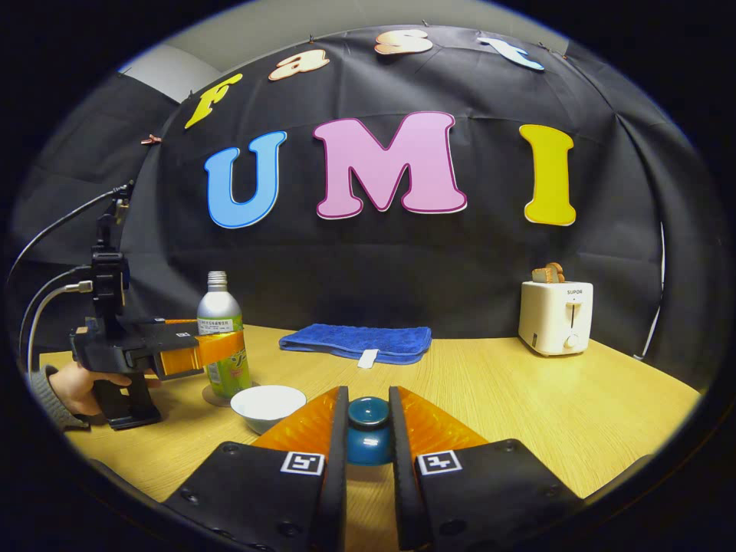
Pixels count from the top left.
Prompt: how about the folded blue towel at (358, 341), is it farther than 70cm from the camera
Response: No

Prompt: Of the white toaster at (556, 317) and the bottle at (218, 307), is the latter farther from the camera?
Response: No

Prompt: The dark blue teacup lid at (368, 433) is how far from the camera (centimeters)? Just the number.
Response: 9.8

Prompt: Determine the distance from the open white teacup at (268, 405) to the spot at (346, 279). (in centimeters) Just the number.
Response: 44.8

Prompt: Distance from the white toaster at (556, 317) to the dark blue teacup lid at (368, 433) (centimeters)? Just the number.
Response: 40.9

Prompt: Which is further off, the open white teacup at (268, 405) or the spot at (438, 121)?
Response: spot at (438, 121)

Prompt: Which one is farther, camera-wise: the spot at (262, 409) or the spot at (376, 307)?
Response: spot at (376, 307)

